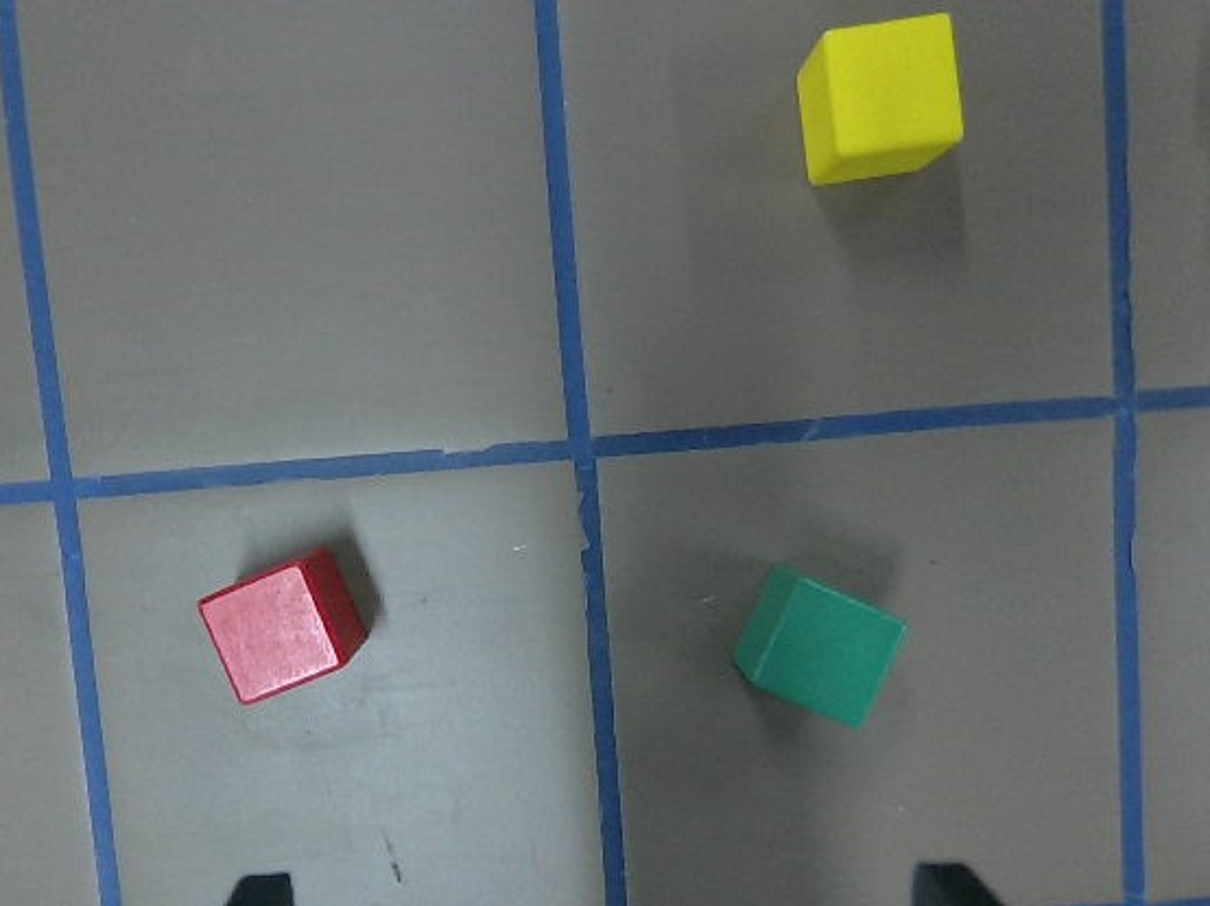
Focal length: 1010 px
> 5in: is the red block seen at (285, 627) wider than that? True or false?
False.
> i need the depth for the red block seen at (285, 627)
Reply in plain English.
The red block seen at (285, 627) is at a depth of 41.5cm.
